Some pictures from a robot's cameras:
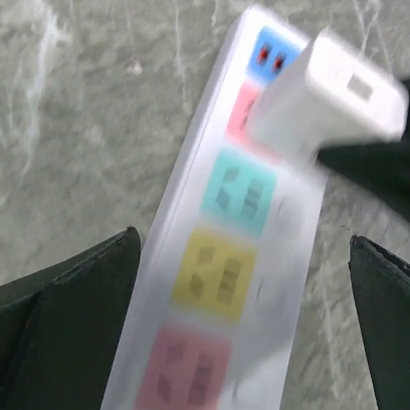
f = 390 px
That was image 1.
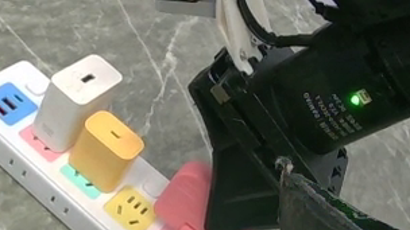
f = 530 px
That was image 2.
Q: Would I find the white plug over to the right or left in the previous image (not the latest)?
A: Right.
